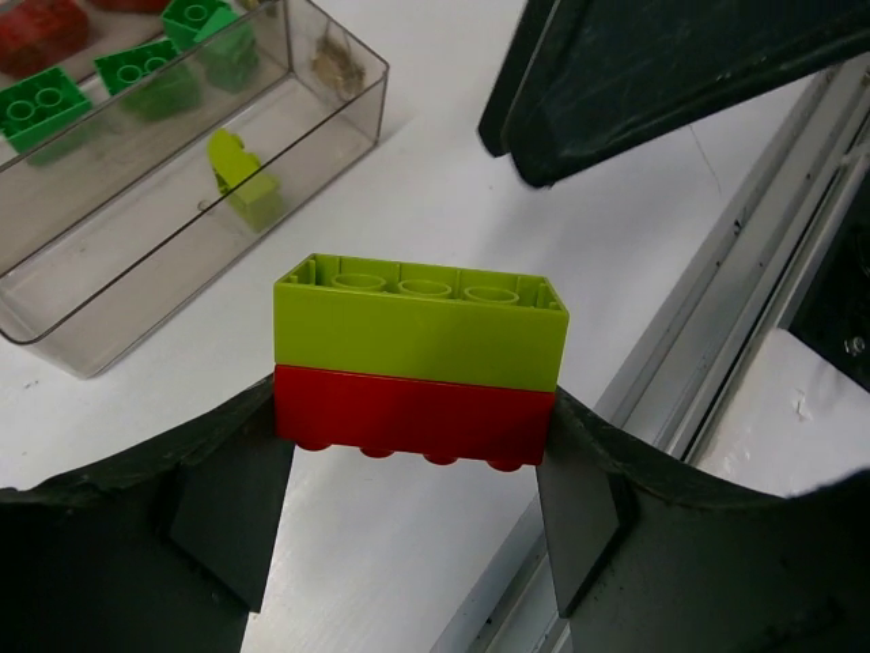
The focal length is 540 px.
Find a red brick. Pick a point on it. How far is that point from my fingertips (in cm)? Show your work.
Where the fingertips would meet: pixel (413, 391), depth ≈ 14.9 cm
Red brick: pixel (408, 415), depth ≈ 12.2 cm
Forward = object depth − fingertip depth = 12.2 − 14.9 = -2.7 cm
Right of the fingertips ≈ 0.0 cm
Down from the fingertips ≈ 0.2 cm
Straight-line distance = √(forward² + right² + down²) = √((-2.7)² + 0.0² + 0.2²) = 2.7 cm
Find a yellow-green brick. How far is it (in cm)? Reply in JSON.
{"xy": [422, 327], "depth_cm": 11.6}
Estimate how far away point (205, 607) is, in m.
0.090
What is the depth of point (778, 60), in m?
0.086
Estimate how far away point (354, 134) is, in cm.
31.5
